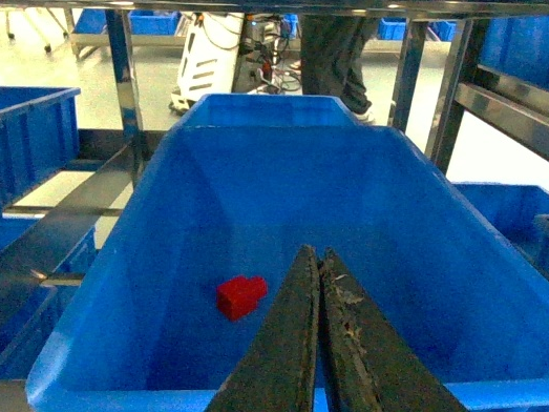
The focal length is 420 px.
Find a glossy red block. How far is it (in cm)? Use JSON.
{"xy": [241, 294], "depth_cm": 48.0}
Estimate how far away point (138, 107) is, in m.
1.032
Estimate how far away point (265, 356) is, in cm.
6.8
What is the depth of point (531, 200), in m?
1.292
